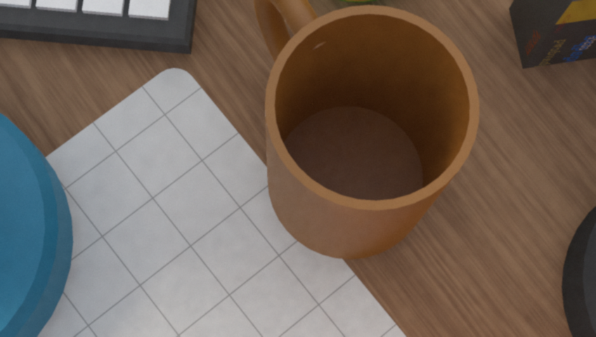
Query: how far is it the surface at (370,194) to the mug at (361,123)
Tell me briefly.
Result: Around 3.1 cm, point to point.
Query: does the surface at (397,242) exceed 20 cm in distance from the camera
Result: Yes.
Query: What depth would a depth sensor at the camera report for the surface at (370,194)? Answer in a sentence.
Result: The camera is 38.7 cm from the surface at (370,194).
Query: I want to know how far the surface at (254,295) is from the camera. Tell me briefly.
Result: Somewhere near 38.0 cm.
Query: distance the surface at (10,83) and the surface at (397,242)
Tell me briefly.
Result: approx 17.4 cm
